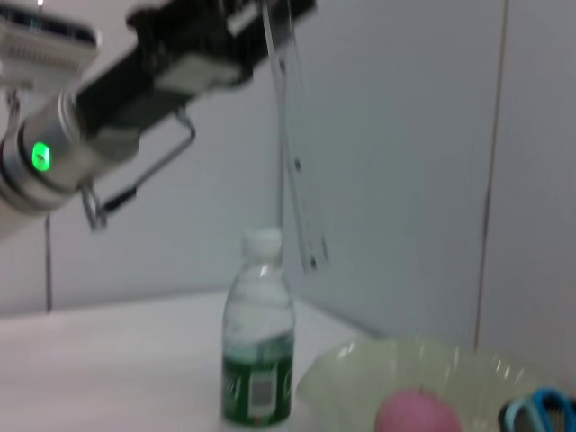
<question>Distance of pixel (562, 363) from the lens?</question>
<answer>Approx. 498 mm.</answer>
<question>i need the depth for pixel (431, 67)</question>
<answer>Approx. 626 mm.</answer>
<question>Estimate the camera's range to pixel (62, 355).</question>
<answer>Approx. 621 mm.</answer>
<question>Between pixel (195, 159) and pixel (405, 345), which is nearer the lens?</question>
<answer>Pixel (405, 345).</answer>
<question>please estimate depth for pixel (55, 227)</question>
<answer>Approx. 779 mm.</answer>
